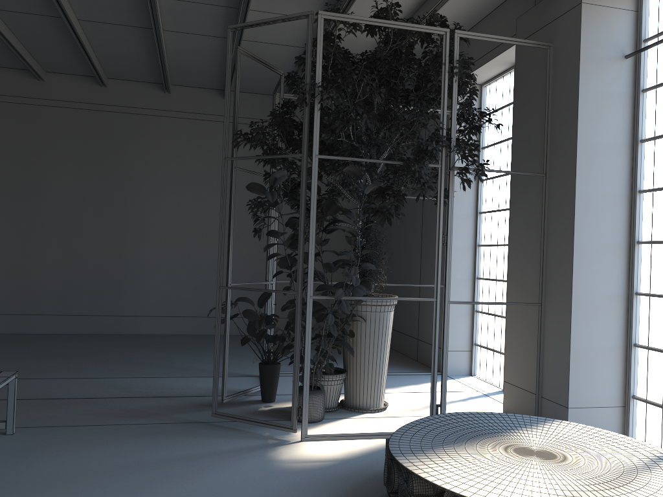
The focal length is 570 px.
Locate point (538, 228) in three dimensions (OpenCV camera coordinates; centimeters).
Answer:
(185, -18, 514)

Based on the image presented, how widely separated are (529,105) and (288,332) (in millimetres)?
3062

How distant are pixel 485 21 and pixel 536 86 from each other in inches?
72.8

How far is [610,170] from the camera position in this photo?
473cm

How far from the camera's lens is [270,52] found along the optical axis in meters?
8.14

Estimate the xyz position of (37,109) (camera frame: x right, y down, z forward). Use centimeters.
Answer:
(-484, -229, 945)

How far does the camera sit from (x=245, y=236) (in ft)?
33.6

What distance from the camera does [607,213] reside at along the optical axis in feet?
15.5

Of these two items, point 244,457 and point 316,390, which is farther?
point 316,390

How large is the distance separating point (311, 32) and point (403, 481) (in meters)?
3.36

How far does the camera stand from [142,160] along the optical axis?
387 inches

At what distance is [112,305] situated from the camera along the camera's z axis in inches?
382

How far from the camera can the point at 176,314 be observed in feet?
32.6

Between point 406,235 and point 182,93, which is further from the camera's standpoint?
point 182,93

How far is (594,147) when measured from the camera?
15.4ft

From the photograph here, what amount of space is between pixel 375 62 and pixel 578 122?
1.86 metres

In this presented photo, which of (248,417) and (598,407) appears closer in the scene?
(598,407)

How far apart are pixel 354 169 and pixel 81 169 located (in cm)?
676

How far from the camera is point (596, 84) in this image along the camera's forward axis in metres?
4.71

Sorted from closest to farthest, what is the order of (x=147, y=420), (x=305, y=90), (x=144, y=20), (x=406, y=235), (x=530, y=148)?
(x=305, y=90), (x=147, y=420), (x=530, y=148), (x=144, y=20), (x=406, y=235)

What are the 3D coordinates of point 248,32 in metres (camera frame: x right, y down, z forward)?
(-1.07, -2.80, 7.43)

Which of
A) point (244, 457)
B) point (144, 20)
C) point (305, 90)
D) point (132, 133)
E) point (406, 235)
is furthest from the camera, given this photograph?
point (132, 133)

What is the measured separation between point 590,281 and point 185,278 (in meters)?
7.06
